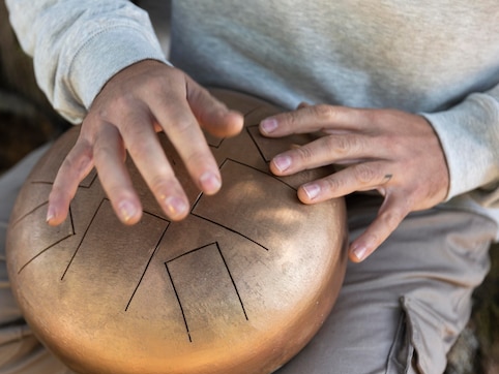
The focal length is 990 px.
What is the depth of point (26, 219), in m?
0.989
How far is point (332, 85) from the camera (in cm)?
117.0
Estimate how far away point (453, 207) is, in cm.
117.4
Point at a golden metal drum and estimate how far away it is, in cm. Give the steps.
Pixel: (181, 273)
Endpoints: (17, 298), (346, 245)
Apparent span = sqrt((346 - 17)**2 + (298 - 245)**2) = 333 px
True span ~ 31.0 cm
Distance from the camera = focal length * true span / apparent span = 990 * 31.0 / 333 = 92.2 cm
